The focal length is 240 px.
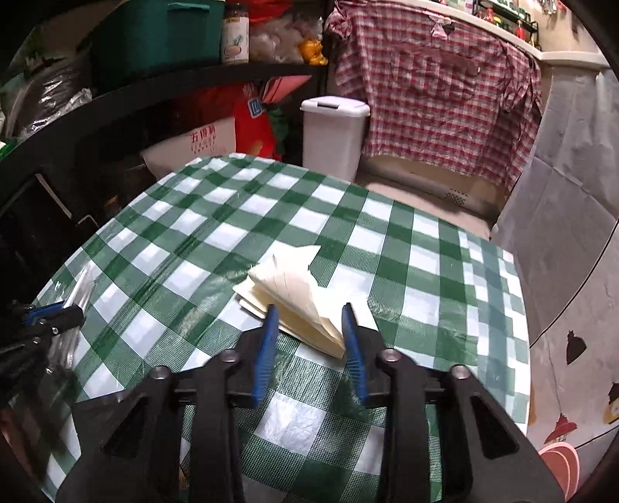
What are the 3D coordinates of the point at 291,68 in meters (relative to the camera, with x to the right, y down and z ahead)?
(-0.049, -0.504, 0.502)

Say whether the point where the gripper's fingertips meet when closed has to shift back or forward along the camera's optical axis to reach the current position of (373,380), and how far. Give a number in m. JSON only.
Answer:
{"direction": "back", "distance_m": 0.061}

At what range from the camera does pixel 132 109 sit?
0.655 ft

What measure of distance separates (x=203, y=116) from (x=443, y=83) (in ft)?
2.524

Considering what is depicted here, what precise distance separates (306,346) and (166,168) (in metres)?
0.394

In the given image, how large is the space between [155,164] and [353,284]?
0.383 m

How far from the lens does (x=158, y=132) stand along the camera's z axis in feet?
1.080

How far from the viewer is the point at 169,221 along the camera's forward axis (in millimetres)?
224

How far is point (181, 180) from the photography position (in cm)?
28.3

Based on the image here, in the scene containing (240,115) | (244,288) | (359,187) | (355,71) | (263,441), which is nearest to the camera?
(263,441)

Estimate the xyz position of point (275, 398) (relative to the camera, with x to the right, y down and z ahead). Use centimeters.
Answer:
(-2.0, 8.6, 12.0)

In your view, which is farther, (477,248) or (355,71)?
(355,71)

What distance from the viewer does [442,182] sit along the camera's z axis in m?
0.868

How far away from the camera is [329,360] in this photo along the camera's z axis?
14.0 cm

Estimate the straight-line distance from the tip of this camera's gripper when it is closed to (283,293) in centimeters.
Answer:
2.2

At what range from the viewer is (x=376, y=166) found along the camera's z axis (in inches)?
36.36

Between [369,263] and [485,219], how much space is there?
103.0 centimetres

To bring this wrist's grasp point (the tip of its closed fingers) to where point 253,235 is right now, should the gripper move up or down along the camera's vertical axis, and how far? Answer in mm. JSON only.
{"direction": "up", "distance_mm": 53}

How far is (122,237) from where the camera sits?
20.3cm

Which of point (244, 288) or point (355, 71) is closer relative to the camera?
point (244, 288)

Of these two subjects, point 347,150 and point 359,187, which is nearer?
point 359,187

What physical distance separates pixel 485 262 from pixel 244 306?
251 millimetres

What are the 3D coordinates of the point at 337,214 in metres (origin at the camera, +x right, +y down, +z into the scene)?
(0.029, -0.042, 0.249)

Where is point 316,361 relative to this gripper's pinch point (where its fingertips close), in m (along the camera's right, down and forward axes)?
(0.003, 0.031, 0.010)

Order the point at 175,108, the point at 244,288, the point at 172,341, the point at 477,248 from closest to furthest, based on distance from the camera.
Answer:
the point at 172,341 → the point at 244,288 → the point at 477,248 → the point at 175,108

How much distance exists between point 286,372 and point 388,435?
3.80 inches

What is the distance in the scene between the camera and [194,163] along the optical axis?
1.062 feet
